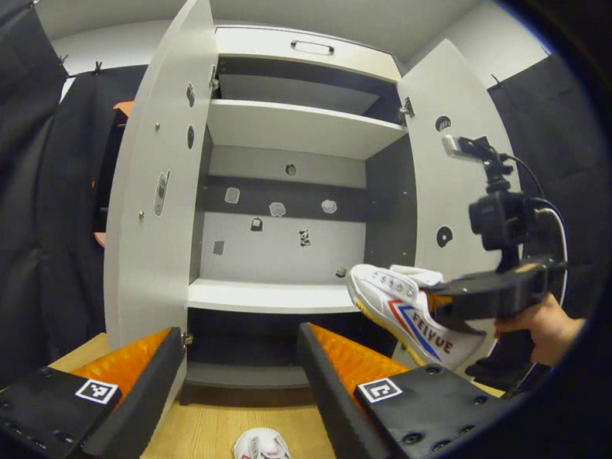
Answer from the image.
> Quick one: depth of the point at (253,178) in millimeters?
699 millimeters
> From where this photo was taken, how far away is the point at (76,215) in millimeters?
677 millimeters
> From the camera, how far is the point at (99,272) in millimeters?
727 millimeters
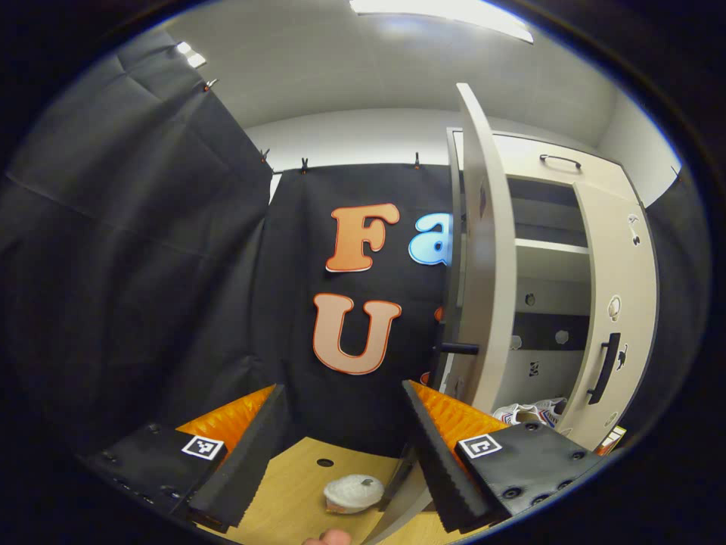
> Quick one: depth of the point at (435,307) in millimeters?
833 millimeters
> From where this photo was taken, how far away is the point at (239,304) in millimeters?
801 millimeters
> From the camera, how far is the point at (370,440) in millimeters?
783 millimeters
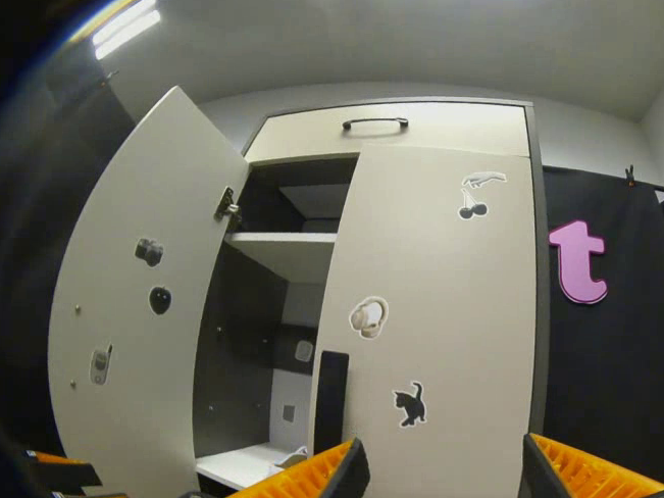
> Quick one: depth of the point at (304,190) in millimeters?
715 millimeters
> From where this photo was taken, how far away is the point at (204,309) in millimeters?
534 millimeters
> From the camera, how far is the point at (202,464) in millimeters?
423 millimeters
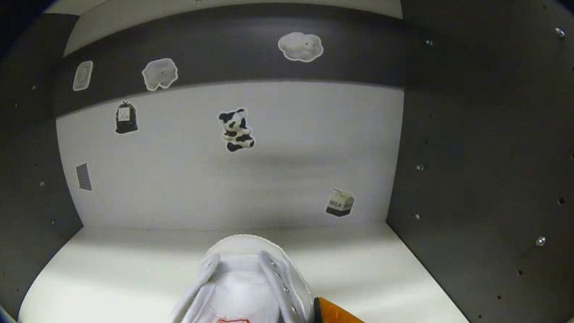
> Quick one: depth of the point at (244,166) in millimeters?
272 millimeters
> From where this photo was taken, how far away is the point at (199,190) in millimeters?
277 millimeters
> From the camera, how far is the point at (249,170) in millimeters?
274 millimeters
